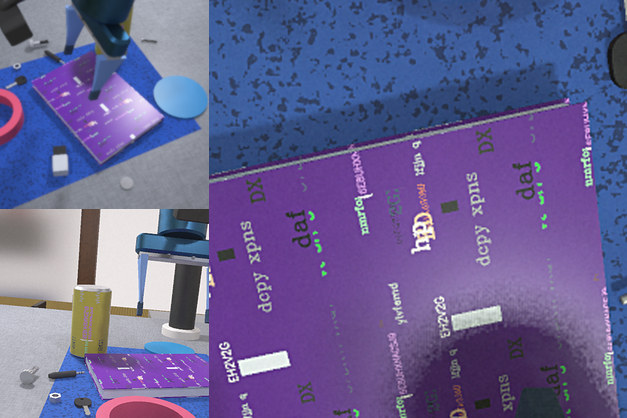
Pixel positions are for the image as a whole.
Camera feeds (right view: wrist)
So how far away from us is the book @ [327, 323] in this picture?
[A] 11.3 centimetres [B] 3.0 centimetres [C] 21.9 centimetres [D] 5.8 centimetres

C

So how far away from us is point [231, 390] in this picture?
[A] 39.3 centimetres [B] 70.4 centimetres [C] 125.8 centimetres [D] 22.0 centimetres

D

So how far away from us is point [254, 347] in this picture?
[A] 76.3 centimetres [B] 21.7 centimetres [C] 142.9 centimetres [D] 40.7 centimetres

B

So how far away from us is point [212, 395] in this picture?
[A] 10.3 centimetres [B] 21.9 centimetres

B

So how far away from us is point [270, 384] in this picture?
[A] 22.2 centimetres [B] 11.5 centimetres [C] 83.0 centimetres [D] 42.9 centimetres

A

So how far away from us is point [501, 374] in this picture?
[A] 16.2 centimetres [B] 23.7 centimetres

B

